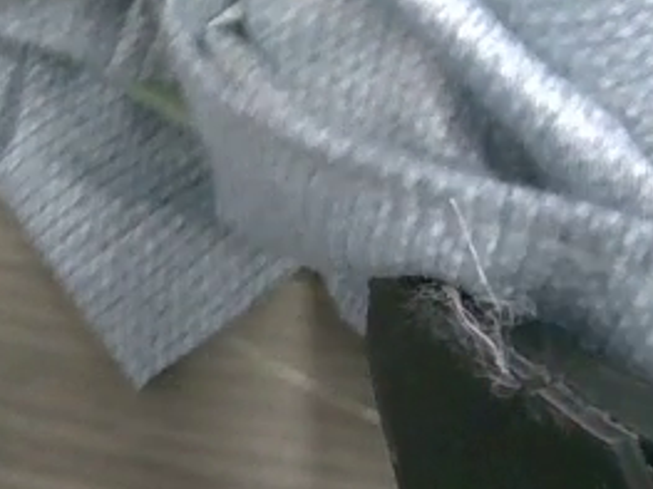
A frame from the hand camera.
please estimate depth for pixel (604, 281)
~124 mm
Which of the two, pixel (90, 43) or pixel (214, 80), is further from the camera?
pixel (90, 43)
Determine the distance from pixel (408, 381) to pixel (90, 43).
~75 mm
80 mm — is pixel (408, 381) closer than that to the camera? (yes/no)
no
Estimate how far from the lens pixel (487, 83) is.
~124 mm
